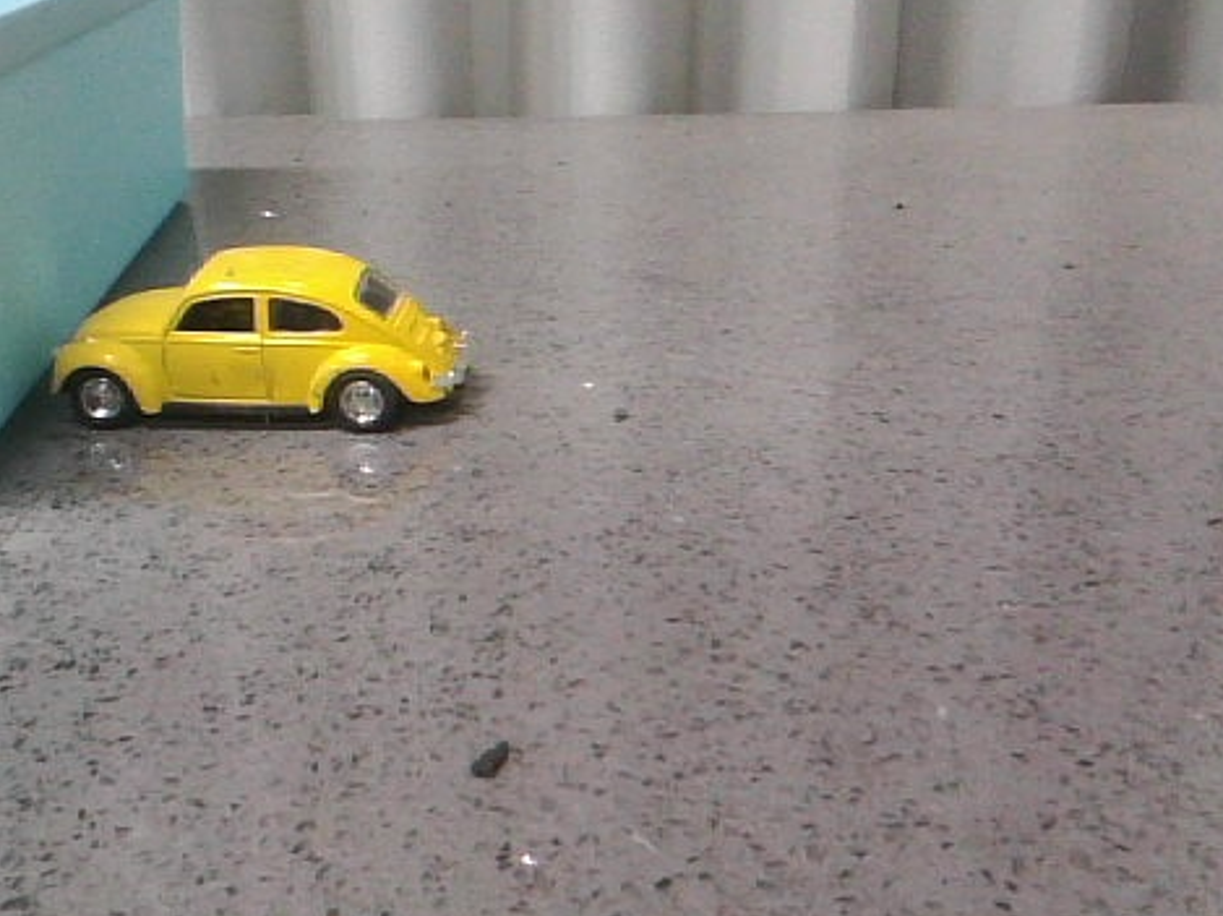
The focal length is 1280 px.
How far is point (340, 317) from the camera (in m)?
0.327
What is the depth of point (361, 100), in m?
0.734
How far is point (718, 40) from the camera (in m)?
0.783
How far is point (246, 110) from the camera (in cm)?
74.9
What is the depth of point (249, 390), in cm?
33.0
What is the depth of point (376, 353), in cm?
32.8
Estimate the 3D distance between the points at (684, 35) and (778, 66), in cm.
8.3
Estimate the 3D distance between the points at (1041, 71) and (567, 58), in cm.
26.7
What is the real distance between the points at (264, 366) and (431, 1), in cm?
45.0
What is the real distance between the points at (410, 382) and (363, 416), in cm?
1.5
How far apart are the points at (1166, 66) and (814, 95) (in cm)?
23.0
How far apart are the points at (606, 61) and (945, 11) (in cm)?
21.8
